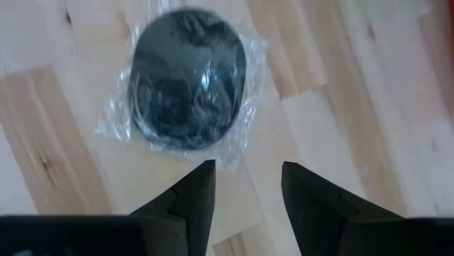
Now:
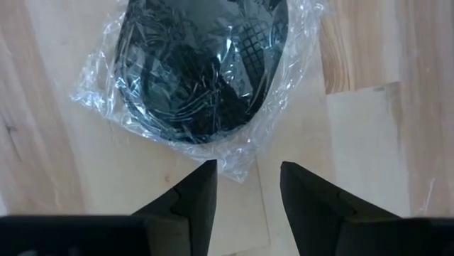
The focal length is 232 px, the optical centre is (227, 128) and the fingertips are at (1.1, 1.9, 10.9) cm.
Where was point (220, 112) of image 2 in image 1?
[210, 124]
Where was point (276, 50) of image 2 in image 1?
[241, 75]
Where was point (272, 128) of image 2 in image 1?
[249, 129]
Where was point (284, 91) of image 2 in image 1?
[252, 101]
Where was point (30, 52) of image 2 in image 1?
[60, 103]
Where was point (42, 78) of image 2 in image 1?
[71, 120]
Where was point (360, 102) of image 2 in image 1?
[305, 102]
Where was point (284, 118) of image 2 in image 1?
[256, 121]
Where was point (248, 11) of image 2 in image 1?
[218, 52]
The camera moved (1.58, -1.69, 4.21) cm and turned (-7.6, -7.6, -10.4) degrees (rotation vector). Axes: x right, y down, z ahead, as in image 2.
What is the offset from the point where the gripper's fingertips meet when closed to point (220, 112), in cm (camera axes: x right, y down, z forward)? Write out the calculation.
In image 1: (210, 124)
Lens distortion: small
Corrected for the turn = (210, 124) rotated by (7.6, 7.6, 10.4) degrees = (245, 93)
Disparity in x = 245 - 220 = 25 px
Pixels from centre = 245 - 227 = 18 px
Depth = (focal length * move right - pixels from centre * move ahead) / disparity = (232 * 1.58 - 18 * 4.21) / 25 = (366.56 - 75.78) / 25 = 290.78 / 25 = 11.6 cm
Right of the camera = (x - centre x) * depth / focal length = (220 - 227) * 11.6 / 232 = -0.4 cm
Down from the camera = (y - centre y) * depth / focal length = (112 - 128) * 11.6 / 232 = -0.8 cm
Offset = (right, down, depth) - fingertips = (-0.4, -0.8, 11.6) - (1.1, 1.9, 10.9) = (-1.5, -2.7, 0.7) cm
Is that point where the fingertips would close? no
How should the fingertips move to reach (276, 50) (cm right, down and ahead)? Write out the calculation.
In image 1: (241, 75)
Lens distortion: small, but there's too little parallax to triangulate reliably
Estimated depth ≈ 11.8 cm
Right of the camera = (x - centre x) * depth / focal length = (276 - 227) * 11.8 / 232 = 2.5 cm
Down from the camera = (y - centre y) * depth / focal length = (50 - 128) * 11.8 / 232 = -4.0 cm
Offset = (right, down, depth) - fingertips = (2.5, -4.0, 11.8) - (1.1, 1.9, 10.9) = (1.4, -5.9, 0.9) cm
Is that point where the fingertips would close? no
